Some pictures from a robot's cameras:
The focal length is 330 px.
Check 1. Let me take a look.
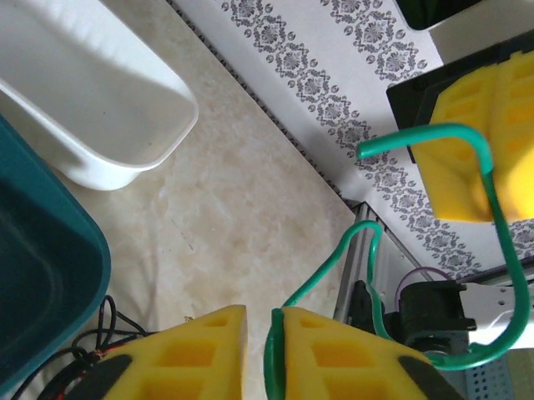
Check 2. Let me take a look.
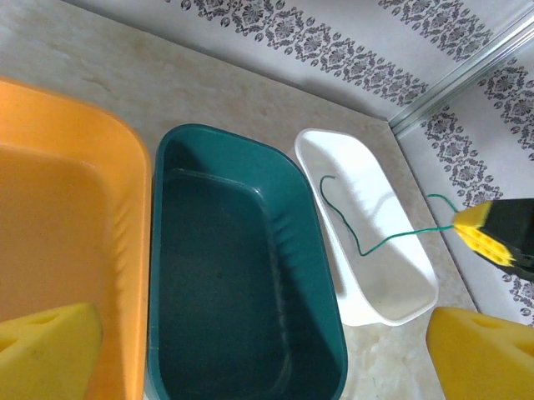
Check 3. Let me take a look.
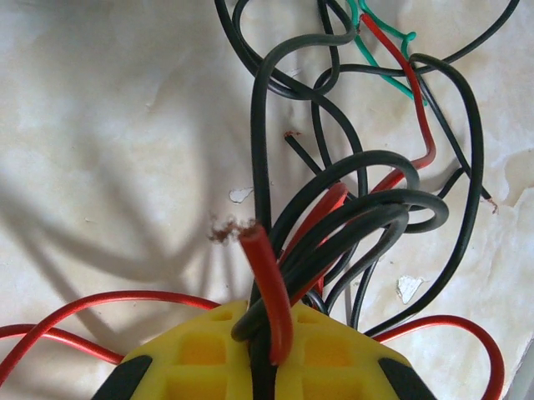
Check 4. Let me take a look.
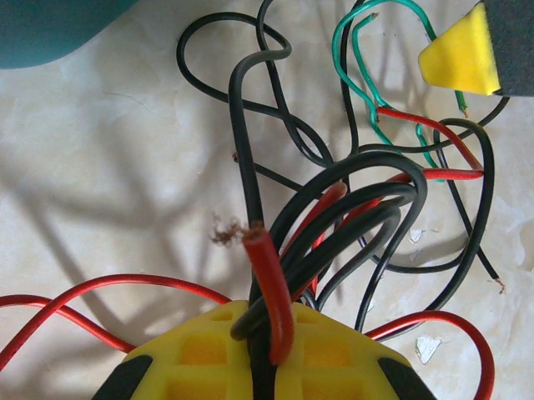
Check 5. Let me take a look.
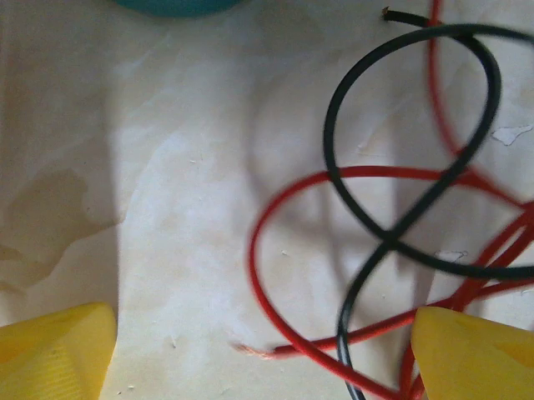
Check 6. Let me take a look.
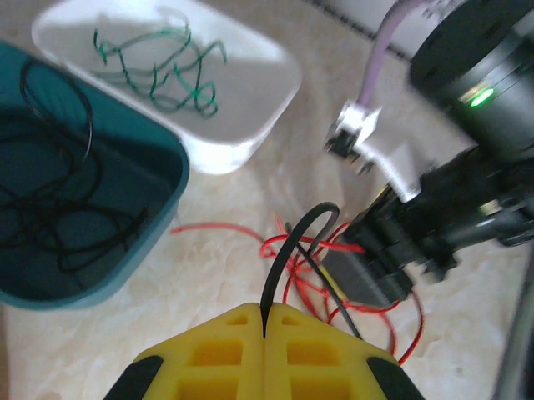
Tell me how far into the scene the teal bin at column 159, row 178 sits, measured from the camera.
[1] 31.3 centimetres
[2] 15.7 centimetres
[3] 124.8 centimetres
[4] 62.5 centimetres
1
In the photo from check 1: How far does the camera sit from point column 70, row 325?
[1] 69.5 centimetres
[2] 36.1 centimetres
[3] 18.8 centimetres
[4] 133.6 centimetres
3
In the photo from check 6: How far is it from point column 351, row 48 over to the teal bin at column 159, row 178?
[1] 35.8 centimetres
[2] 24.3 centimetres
1
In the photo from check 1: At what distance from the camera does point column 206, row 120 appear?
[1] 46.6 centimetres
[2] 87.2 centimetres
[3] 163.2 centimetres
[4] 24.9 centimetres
1
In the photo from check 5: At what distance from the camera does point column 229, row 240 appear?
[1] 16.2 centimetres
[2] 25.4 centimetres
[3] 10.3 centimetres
3
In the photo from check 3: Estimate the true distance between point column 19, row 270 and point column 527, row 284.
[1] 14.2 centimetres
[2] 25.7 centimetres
2
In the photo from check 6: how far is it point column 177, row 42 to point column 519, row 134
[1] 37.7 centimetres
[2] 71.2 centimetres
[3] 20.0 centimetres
1
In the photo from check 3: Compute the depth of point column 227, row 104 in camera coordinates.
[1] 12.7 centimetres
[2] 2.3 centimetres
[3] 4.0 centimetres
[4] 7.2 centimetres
1
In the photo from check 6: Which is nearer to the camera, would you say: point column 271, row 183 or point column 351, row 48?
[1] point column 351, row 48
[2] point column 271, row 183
2
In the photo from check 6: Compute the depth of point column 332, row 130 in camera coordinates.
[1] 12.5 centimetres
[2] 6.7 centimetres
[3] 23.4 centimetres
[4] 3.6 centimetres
3
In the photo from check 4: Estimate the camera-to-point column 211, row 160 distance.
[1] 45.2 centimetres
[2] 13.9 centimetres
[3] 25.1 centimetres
2
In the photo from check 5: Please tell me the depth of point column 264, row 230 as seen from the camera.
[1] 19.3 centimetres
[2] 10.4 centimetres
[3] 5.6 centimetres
2
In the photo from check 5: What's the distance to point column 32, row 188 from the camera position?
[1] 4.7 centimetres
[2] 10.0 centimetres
2
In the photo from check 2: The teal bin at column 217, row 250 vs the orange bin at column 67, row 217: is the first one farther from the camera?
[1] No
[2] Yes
2
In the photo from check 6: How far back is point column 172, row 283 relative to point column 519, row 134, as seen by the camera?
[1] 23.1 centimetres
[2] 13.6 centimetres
2
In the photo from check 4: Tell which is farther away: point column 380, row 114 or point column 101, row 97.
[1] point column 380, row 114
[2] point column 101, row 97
1
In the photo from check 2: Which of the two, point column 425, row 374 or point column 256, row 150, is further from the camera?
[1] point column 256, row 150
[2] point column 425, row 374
2
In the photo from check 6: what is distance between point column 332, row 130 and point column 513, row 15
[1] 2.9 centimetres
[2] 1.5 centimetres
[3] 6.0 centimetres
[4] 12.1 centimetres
4
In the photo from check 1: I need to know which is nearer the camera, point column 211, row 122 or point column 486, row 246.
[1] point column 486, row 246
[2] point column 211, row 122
2
